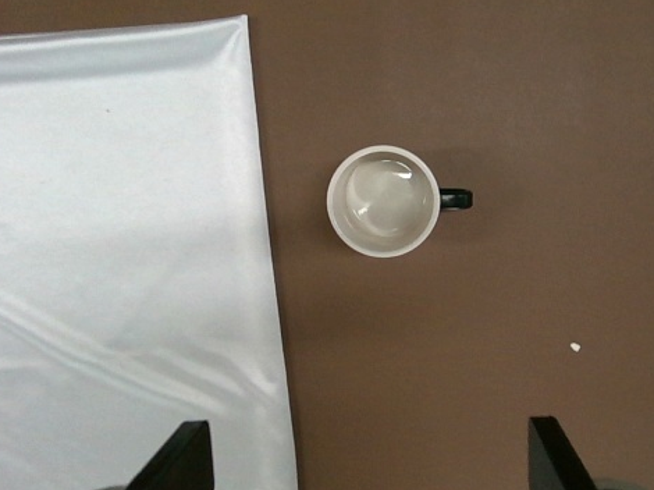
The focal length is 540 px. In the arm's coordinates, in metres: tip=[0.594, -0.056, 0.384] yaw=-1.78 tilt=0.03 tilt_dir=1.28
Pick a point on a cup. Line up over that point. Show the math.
Cup: at (386, 199)
Going straight down, the gripper lands at: (405, 247)
Error right in the image: about -0.018 m
Error up in the image: about 0.048 m
Image right, in the arm's axes = (cos(yaw), sin(yaw)) = (cos(-1.78), sin(-1.78)) = (-0.208, -0.978)
Image up, in the arm's axes = (-sin(yaw), cos(yaw)) = (0.978, -0.208)
Move = error right * image right + error up * image up = -0.018 * (-0.208, -0.978) + 0.048 * (0.978, -0.208) = (0.051, 0.008) m
Goal = tip + move = (0.594, -0.056) + (0.051, 0.008) = (0.645, -0.048) m
Distance to move = sqrt(0.051^2 + 0.008^2) = 0.052 m
Lined up already (within 0.02 m)? 0.052 >= 0.02, so no
